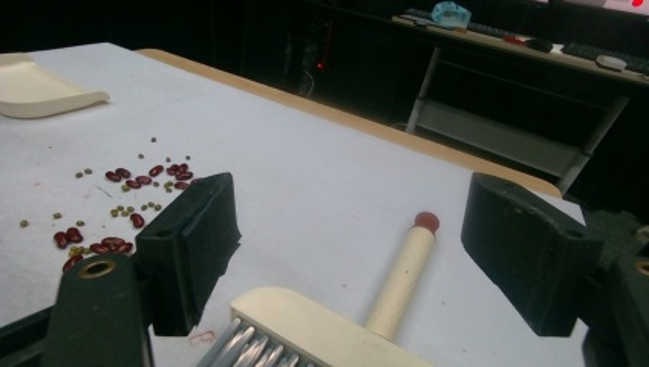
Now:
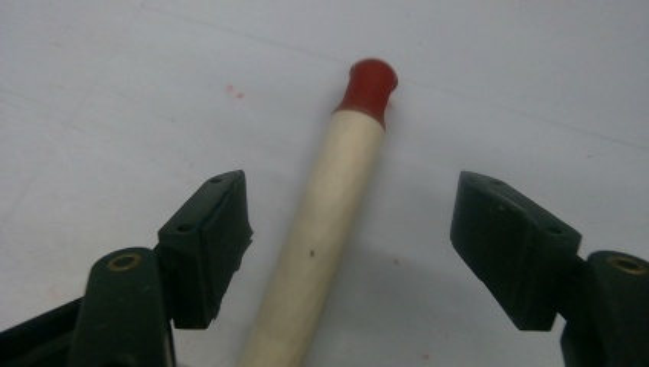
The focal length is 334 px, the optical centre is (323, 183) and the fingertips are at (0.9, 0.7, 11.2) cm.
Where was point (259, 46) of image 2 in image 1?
[368, 202]
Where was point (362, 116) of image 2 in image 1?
[425, 229]
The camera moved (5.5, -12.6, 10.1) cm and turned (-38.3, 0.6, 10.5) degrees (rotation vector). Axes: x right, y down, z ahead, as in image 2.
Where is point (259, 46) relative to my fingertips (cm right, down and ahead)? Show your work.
Same point in image 1: (368, 202)
Lens distortion: small
With the camera's turn undone = (368, 202) rotated by (38.3, -0.6, -10.5) degrees = (353, -61)
Disparity in y = -61 - 46 = -107 px
Pixels from centre = -61 - 183 = -244 px
Depth = (focal length × move down - pixels from centre × move ahead) / disparity = (334 × (-12.6) - (-244) × 10.1) / (-107) = (-4208.4 - (-2464.4)) / (-107) = -1744 / (-107) = 16.3 cm
Right of the camera = (x - centre x) × depth / focal length = (259 - 323) × 16.3 / 334 = -3.1 cm
Down from the camera = (y - centre y) × depth / focal length = (46 - 183) × 16.3 / 334 = -6.7 cm
Offset = (right, down, depth) - fingertips = (-3.1, -6.7, 16.3) - (0.9, 0.7, 11.2) = (-4.0, -7.4, 5.1) cm
Between the fingers? no
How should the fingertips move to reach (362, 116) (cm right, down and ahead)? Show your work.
Same point in image 1: (425, 229)
Lens distortion: small
With the camera's turn undone = (425, 229) rotated by (38.3, -0.6, -10.5) degrees = (422, -36)
Disparity in y = -36 - 116 = -152 px
Pixels from centre = -36 - 183 = -219 px
Depth = (focal length × move down - pixels from centre × move ahead) / disparity = (334 × (-12.6) - (-219) × 10.1) / (-152) = (-4208.4 - (-2211.9)) / (-152) = -1996.5 / (-152) = 13.1 cm
Right of the camera = (x - centre x) × depth / focal length = (362 - 323) × 13.1 / 334 = 1.5 cm
Down from the camera = (y - centre y) × depth / focal length = (116 - 183) × 13.1 / 334 = -2.6 cm
Offset = (right, down, depth) - fingertips = (1.5, -2.6, 13.1) - (0.9, 0.7, 11.2) = (0.6, -3.3, 1.9) cm
Between the fingers? no
